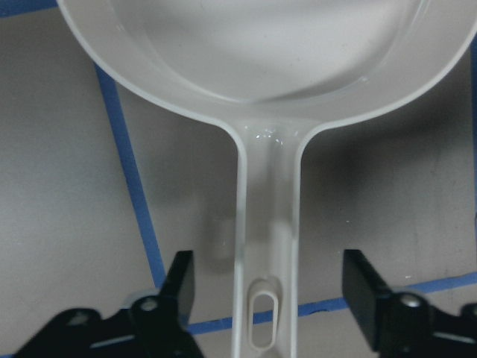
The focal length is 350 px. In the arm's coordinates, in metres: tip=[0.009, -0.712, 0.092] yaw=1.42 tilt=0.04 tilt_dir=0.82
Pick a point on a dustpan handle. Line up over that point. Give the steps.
Dustpan handle: at (269, 224)
Going straight down, the gripper lands at: (267, 249)
Gap right in the image ≈ 0.001 m
Gap up in the image ≈ 0.011 m
Image right, in the arm's axes = (cos(yaw), sin(yaw)) = (cos(1.42), sin(1.42)) = (0.150, 0.989)
Image up, in the arm's axes = (-sin(yaw), cos(yaw)) = (-0.989, 0.150)
Move = gap right × image right + gap up × image up = 0.001 × (0.150, 0.989) + 0.011 × (-0.989, 0.150) = (-0.011, 0.003) m
Target = tip + move = (0.009, -0.712) + (-0.011, 0.003) = (-0.002, -0.709) m
Length of the move = √((-0.011)² + 0.003²) = 0.011 m
Lined up before the move (within 0.02 m)? 0.011 < 0.02, so yes
